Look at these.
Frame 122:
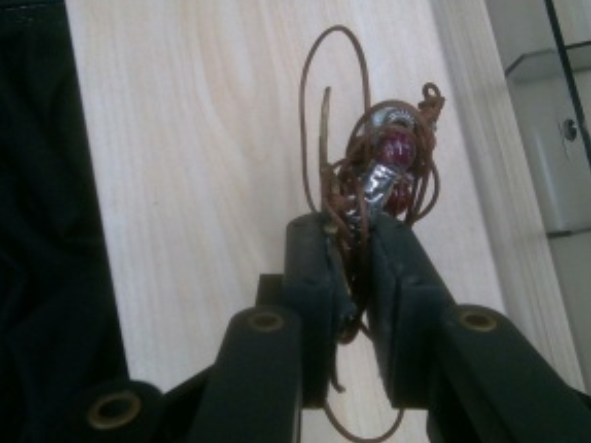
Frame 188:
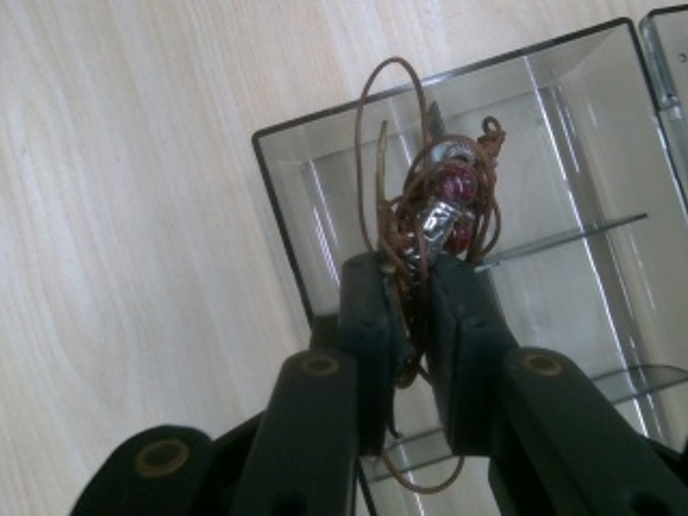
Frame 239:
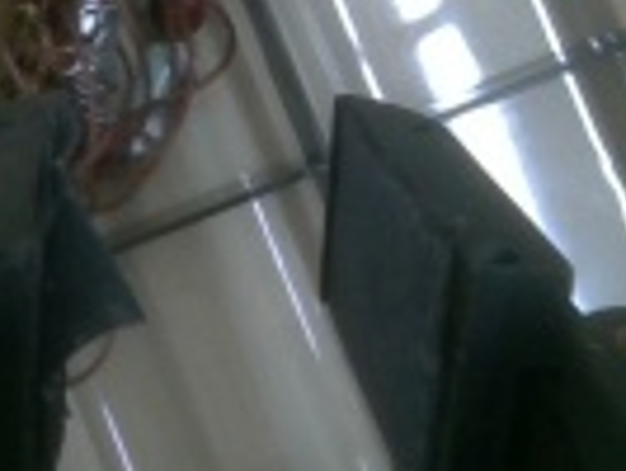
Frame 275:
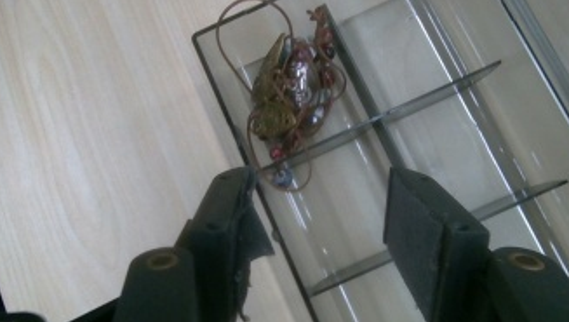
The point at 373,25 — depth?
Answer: About 202 millimeters.
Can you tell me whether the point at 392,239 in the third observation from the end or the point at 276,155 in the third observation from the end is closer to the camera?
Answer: The point at 392,239 in the third observation from the end.
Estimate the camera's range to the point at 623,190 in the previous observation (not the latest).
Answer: Around 191 millimeters.
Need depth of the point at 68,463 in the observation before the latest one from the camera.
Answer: Around 183 millimeters.
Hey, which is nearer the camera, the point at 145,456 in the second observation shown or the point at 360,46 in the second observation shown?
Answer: Looks like the point at 145,456 in the second observation shown.
